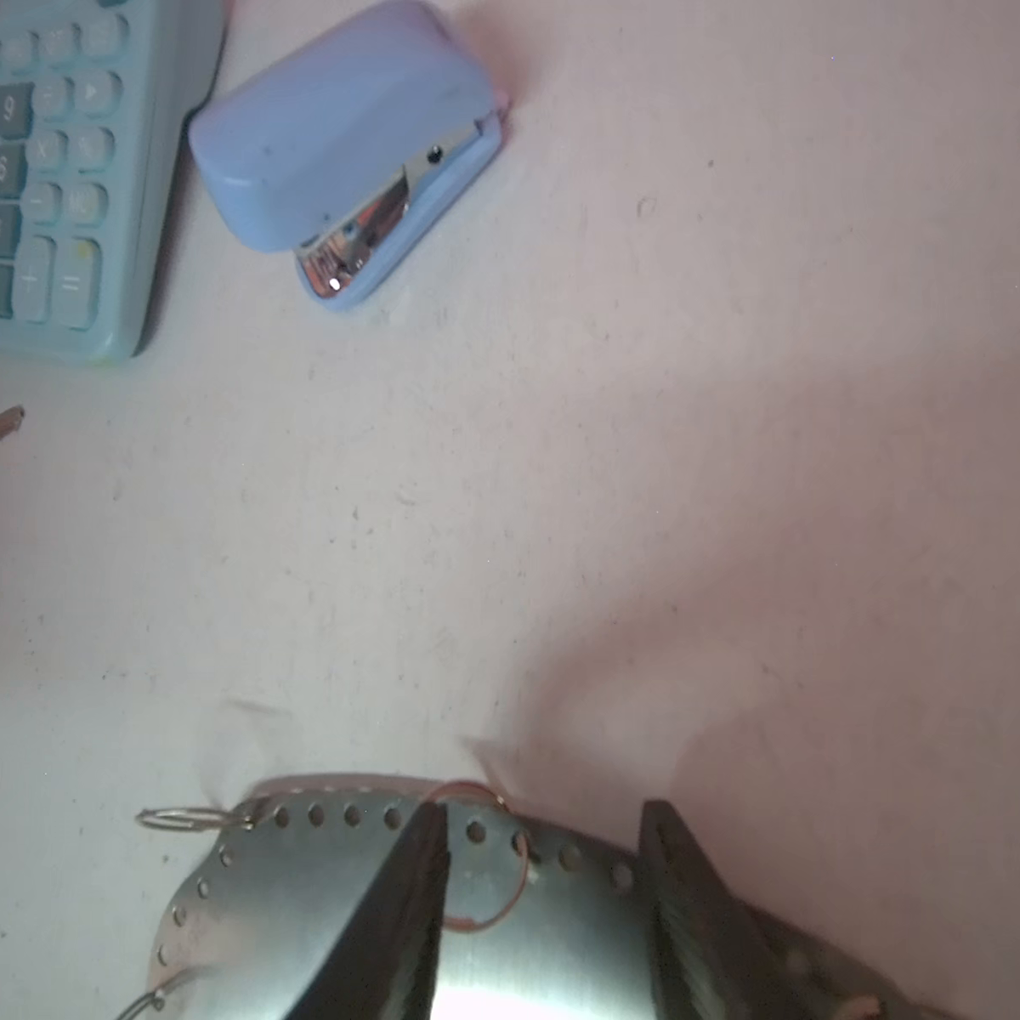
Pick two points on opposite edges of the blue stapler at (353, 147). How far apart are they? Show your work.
Actual size ≈ 5.9 cm
Edges: (240, 238), (471, 55)
Apparent size = √((471 - 240)² + (238 - 55)²) = 295 px
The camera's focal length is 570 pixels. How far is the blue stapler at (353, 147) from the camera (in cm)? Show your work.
Depth = focal length × actual size / apparent size = 570 × 5.9 / 295 = 11.4 cm
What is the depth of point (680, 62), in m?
0.114
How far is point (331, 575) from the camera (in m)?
0.133
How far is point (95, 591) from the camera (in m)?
0.164
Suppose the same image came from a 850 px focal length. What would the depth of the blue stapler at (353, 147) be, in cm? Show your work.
Depth = focal length × actual size / apparent size = 850 × 5.9 / 295 = 17.0 cm
